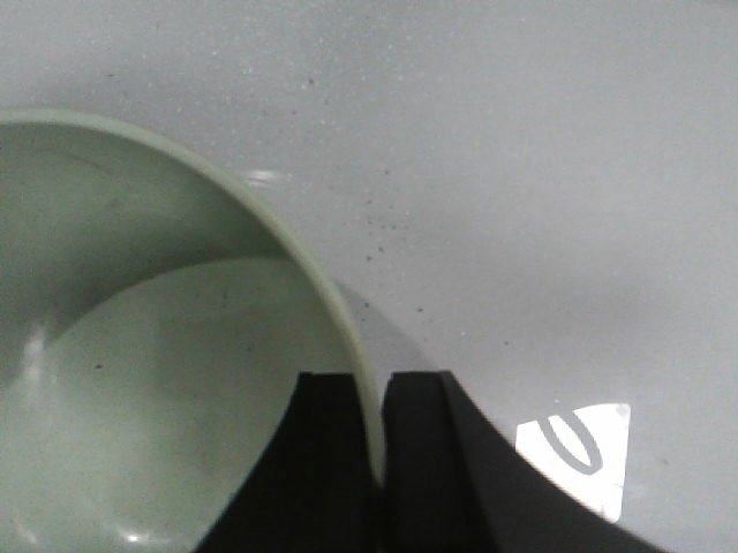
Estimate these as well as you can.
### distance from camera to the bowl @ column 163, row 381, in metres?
0.152 metres

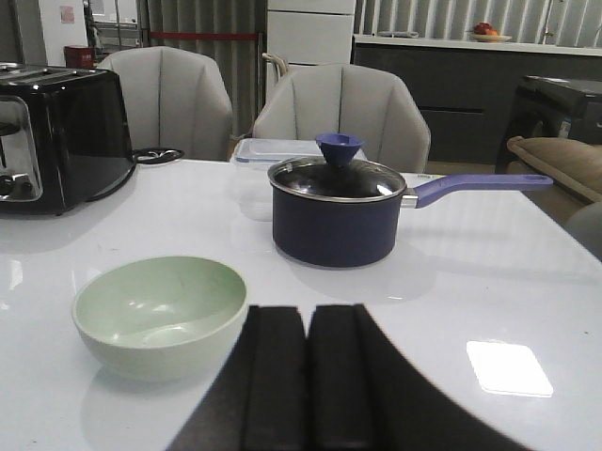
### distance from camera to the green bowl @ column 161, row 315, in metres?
0.449 metres

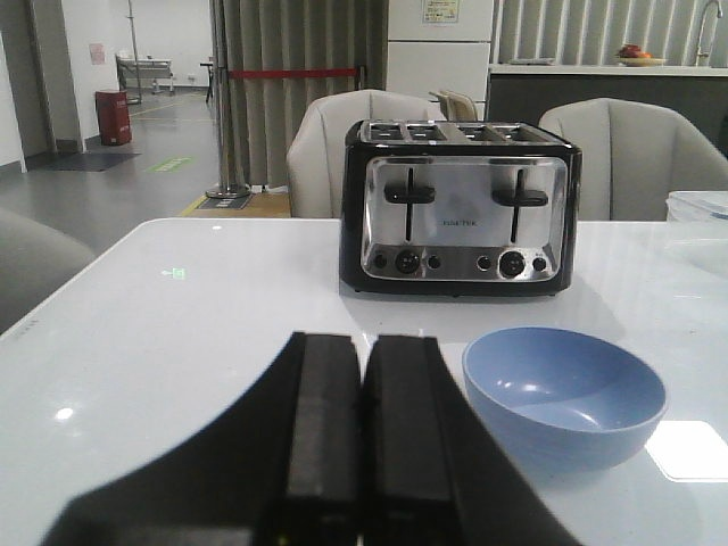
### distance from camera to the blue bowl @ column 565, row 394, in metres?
0.444 metres

